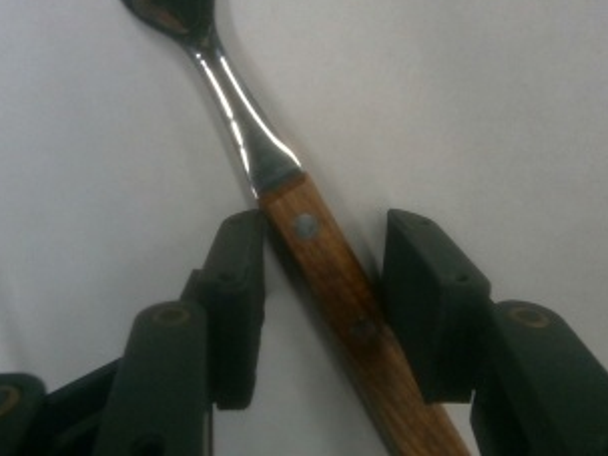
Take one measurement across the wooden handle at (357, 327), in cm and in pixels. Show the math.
Physical span ≈ 1.2 cm
Edge pixels: (335, 341), (380, 315)
Apparent span = √((380 − 335)² + (341 − 315)²) = 52 px
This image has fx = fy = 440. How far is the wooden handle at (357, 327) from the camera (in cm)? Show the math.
Depth = focal length × physical span / apparent span = 440 × 1.2 / 52 = 10.2 cm
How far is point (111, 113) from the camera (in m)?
0.109
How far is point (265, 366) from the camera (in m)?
0.113
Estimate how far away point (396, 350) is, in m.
0.101
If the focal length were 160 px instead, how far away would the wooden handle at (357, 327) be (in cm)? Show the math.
Depth = focal length × physical span / apparent span = 160 × 1.2 / 52 = 3.7 cm
